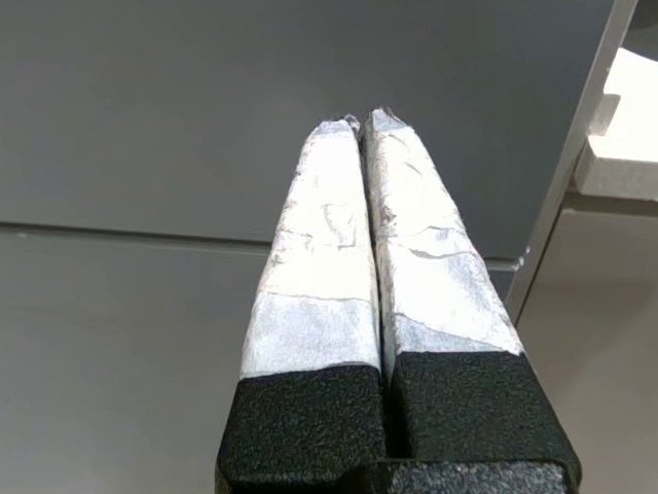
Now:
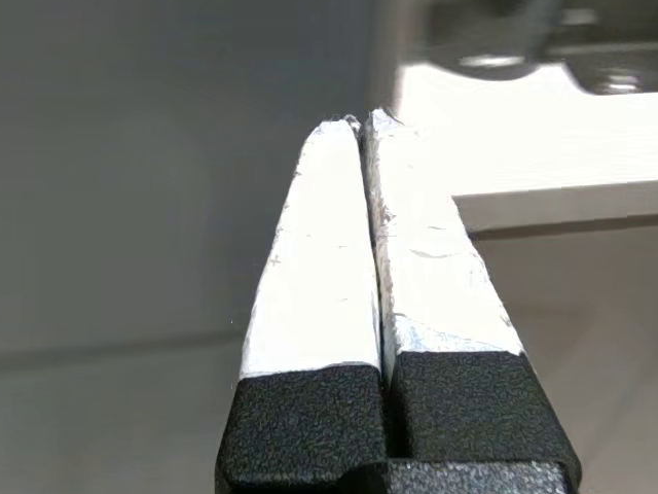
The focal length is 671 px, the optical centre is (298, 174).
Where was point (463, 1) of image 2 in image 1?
out of view
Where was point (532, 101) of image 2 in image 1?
out of view
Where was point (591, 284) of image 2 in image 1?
out of view
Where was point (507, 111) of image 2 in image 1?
out of view
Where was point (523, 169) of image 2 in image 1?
out of view
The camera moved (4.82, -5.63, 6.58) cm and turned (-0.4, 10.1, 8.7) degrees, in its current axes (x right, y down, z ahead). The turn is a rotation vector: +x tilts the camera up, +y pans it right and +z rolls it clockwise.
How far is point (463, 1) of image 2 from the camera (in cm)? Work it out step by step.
Same point in image 1: out of view, so can't triangulate
Estimated depth ≈ 52.2 cm
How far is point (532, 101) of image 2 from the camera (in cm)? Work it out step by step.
Same point in image 1: out of view, so can't triangulate
Estimated depth ≈ 54.2 cm
